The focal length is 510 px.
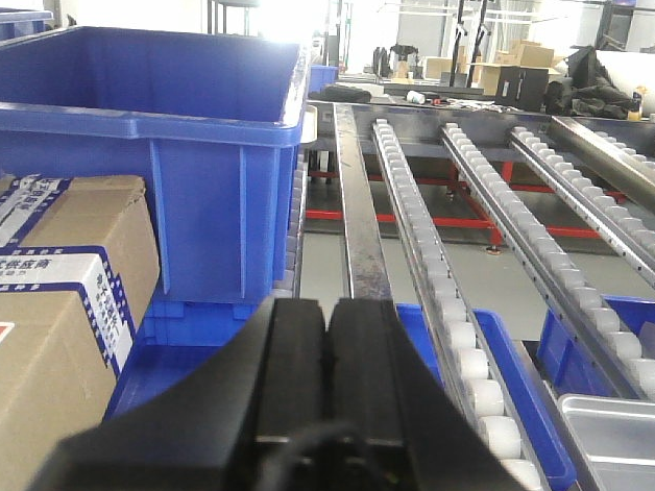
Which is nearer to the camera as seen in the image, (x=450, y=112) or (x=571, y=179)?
(x=571, y=179)

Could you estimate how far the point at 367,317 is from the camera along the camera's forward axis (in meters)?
0.107

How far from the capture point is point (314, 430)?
78 millimetres

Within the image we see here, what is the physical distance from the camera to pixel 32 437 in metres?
0.245

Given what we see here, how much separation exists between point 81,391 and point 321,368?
9.81 inches

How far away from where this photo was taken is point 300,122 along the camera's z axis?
1.324 ft

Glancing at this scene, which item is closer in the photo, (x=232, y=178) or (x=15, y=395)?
(x=15, y=395)

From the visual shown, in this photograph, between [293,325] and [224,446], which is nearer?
[224,446]

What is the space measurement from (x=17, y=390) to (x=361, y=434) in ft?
0.715

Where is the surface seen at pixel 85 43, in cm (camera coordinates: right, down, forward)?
(-34.2, -28.5, 71.2)

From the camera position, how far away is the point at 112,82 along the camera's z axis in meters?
0.754

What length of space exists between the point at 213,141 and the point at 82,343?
6.16 inches

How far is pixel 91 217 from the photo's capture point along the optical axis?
13.36 inches

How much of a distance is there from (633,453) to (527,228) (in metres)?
0.351

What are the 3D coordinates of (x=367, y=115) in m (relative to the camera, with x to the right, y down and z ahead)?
(0.086, -0.278, 1.089)

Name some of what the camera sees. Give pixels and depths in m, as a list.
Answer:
- big blue tub [204, 152]: 0.371 m

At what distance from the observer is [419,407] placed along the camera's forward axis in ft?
0.265

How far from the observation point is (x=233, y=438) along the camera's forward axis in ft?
0.214
